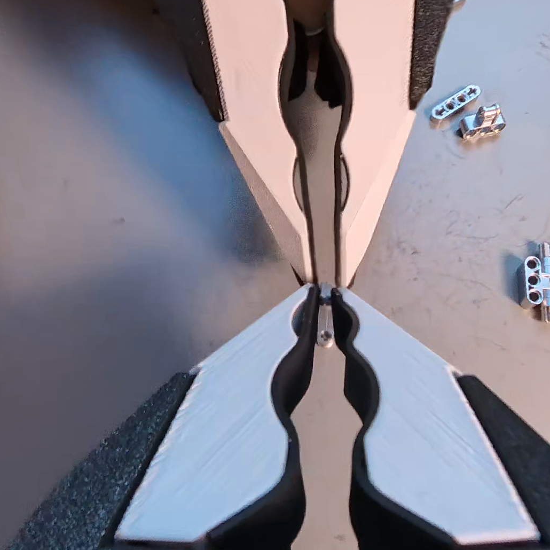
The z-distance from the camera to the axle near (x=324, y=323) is 12.8 cm.
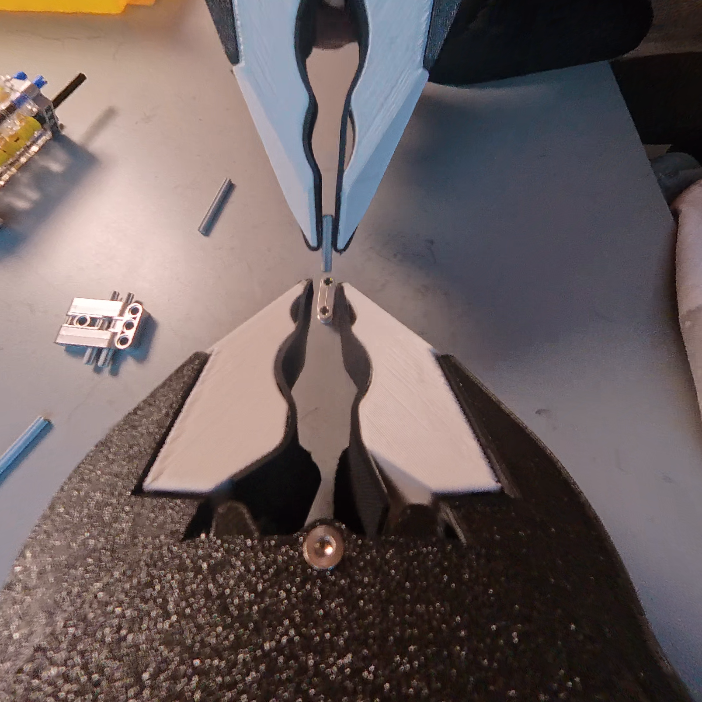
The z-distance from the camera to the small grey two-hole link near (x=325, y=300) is 17.2 cm.
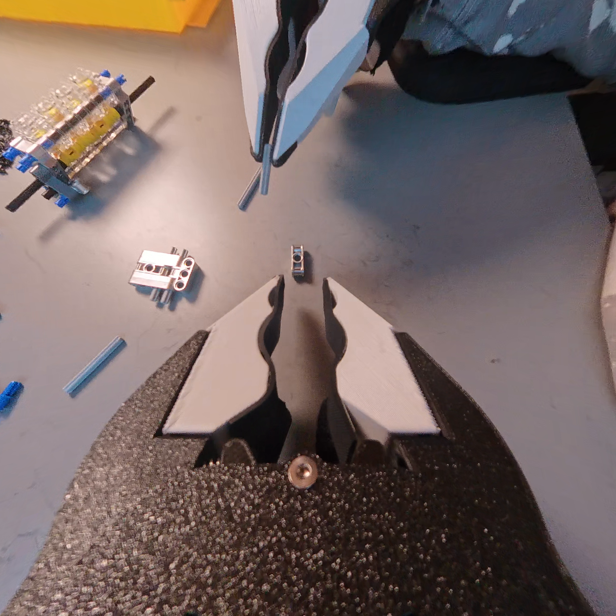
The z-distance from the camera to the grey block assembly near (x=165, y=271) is 16.9 cm.
